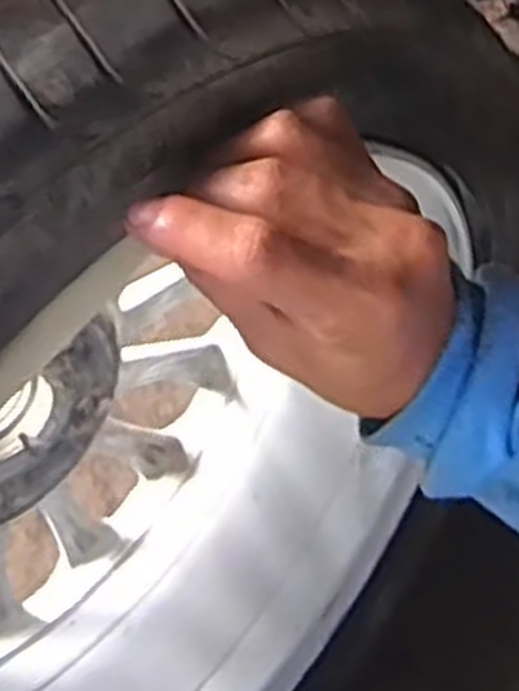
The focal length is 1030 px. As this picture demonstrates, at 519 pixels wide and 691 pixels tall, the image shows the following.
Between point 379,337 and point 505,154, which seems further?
point 505,154

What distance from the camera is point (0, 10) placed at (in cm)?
27.7

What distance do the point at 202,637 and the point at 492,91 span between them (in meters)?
0.406

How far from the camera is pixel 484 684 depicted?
2.439 feet

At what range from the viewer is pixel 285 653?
26.58 inches

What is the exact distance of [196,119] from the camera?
29.6 cm

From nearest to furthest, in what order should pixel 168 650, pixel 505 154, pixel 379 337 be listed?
pixel 379 337, pixel 505 154, pixel 168 650

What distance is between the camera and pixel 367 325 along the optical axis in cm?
28.1

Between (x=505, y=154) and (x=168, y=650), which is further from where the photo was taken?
(x=168, y=650)

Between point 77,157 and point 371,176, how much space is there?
0.086 m

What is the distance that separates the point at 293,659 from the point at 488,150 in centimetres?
36.2

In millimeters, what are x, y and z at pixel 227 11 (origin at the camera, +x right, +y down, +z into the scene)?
(-10, -99, 297)

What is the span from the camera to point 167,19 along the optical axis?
0.286 meters

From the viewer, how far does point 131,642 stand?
674 mm

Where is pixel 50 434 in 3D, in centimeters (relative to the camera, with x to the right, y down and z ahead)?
(-11.9, 4.9, 59.6)

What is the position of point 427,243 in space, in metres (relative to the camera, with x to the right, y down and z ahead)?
(0.047, -0.028, 0.282)

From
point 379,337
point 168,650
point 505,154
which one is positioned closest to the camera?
point 379,337

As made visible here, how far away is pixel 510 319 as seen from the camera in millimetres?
322

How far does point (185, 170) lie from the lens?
11.90 inches

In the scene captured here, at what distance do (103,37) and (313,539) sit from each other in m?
0.468

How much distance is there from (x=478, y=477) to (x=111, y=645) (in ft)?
1.343

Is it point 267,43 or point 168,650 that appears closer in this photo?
point 267,43

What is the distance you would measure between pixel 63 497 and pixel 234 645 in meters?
0.147
